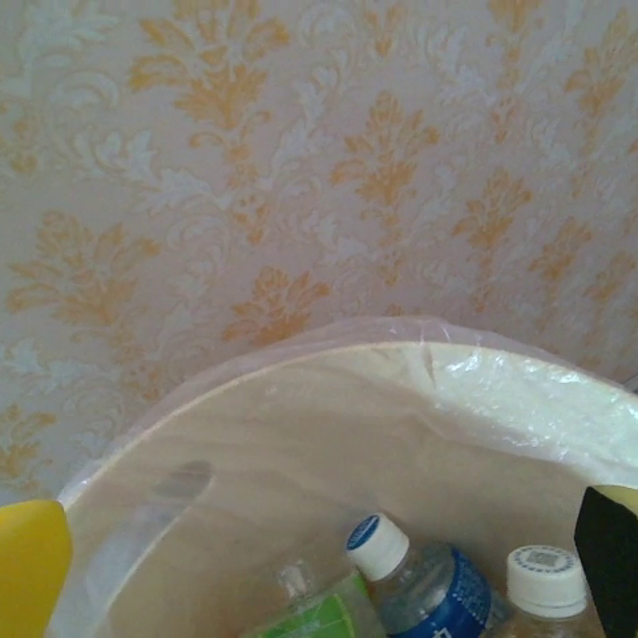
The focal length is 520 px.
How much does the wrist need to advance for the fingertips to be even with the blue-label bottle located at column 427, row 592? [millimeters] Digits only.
114
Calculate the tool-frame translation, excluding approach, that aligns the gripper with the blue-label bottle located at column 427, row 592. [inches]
right 2.2, down 6.9
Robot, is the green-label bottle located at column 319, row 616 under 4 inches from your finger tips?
no
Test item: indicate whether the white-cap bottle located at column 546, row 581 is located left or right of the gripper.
right
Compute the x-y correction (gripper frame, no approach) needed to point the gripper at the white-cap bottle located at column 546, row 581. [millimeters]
right 90, down 112
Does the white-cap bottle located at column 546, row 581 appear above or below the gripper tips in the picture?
below
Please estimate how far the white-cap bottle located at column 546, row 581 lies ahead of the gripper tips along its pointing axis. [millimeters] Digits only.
73
